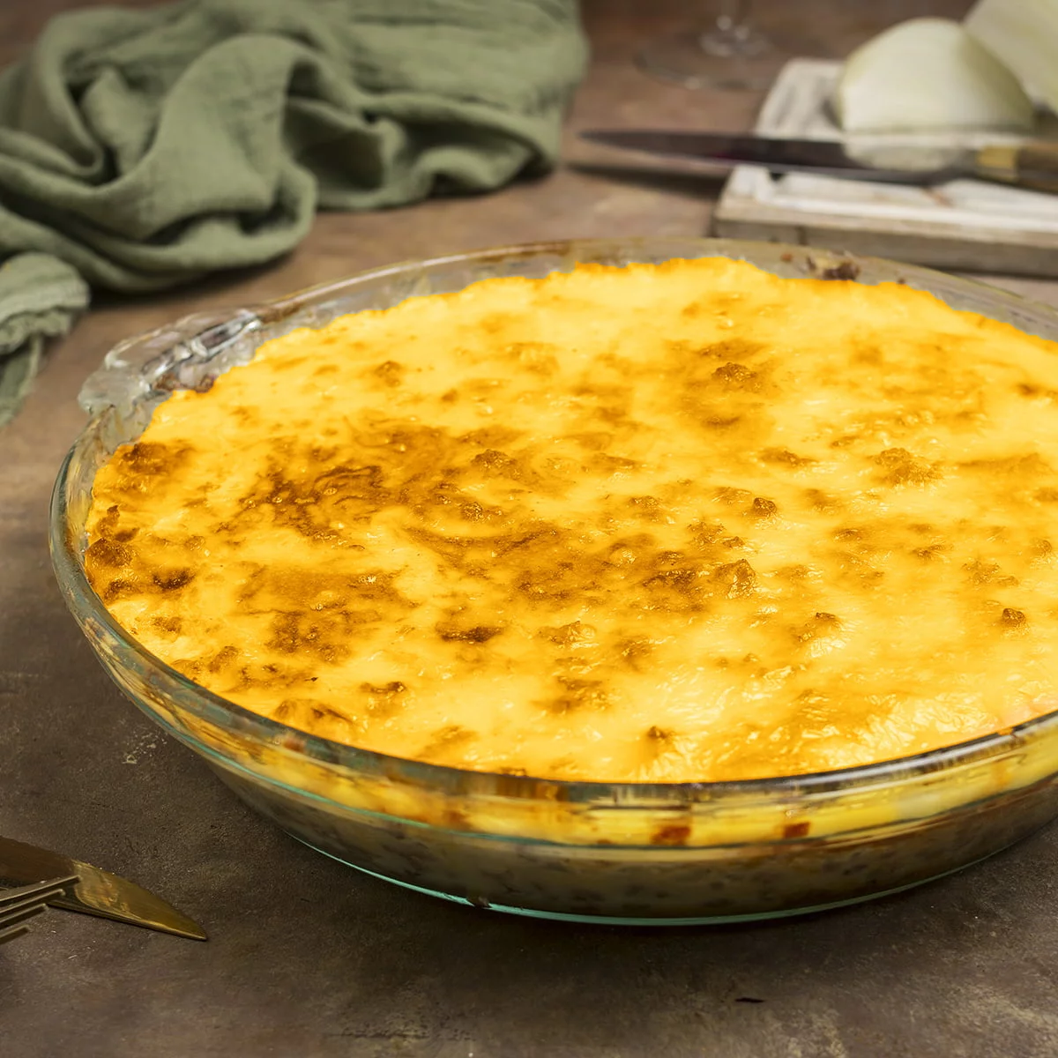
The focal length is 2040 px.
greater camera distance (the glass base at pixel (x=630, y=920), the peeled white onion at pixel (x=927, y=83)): The peeled white onion.
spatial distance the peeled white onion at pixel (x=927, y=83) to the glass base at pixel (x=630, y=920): 44.1 centimeters.
